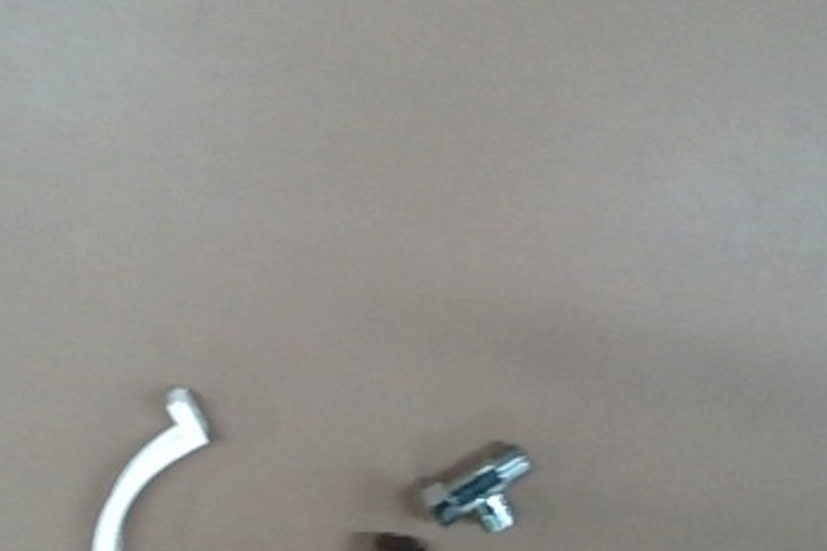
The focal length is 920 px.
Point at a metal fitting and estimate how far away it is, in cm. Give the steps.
Pixel: (471, 490)
Edge pixels: (439, 524), (532, 466)
Span in the image = sqrt((532 - 439)^2 + (524 - 466)^2) = 110 px
True span: about 5.9 cm
Depth = focal length * true span / span in the image = 920 * 5.9 / 110 = 49.3 cm
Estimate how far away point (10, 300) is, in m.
0.462
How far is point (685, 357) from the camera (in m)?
0.517
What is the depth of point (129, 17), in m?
0.440
